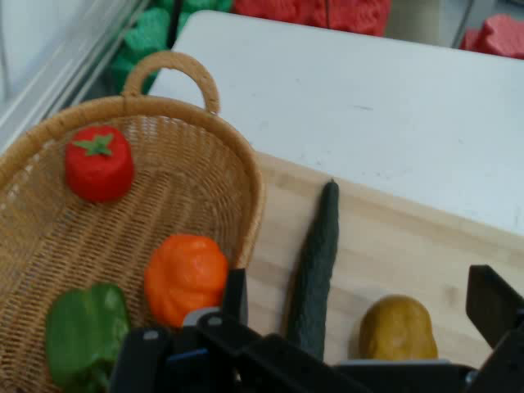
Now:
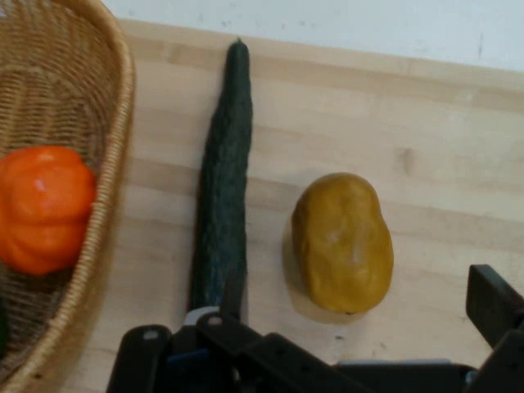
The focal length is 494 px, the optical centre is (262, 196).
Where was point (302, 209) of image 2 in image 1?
[372, 317]
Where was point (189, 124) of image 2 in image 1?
[287, 234]
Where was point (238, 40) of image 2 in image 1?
[332, 180]
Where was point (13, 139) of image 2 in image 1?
[159, 223]
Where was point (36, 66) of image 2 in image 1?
[181, 172]
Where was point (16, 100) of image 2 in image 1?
[164, 194]
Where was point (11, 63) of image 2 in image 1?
[163, 166]
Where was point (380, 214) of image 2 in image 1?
[431, 332]
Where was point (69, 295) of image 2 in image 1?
hidden
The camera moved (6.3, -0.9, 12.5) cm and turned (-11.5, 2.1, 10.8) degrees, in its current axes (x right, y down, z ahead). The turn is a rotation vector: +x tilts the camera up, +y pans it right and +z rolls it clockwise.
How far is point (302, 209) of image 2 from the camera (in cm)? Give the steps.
Match in image 1: (372, 317)
Lens distortion: small
Corrected for the turn = (372, 317) rotated by (11.5, -2.1, -10.8) degrees = (362, 195)
Disparity in x = 362 - 302 = 60 px
Pixels from centre = 362 - 262 = 100 px
Depth = (focal length · move right - pixels from centre · move ahead) / disparity = (494 · 6.3 - 100 · 12.5) / 60 = (3112.2 - 1250) / 60 = 1862.2 / 60 = 31.0 cm
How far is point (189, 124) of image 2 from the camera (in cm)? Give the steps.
Match in image 1: (287, 234)
Lens distortion: small
Corrected for the turn = (287, 234) rotated by (11.5, -2.1, -10.8) degrees = (266, 131)
Disparity in x = 266 - 189 = 77 px
Pixels from centre = 266 - 262 = 4 px
Depth = (focal length · move right - pixels from centre · move ahead) / disparity = (494 · 6.3 - 4 · 12.5) / 77 = (3112.2 - 50) / 77 = 3062.2 / 77 = 39.8 cm
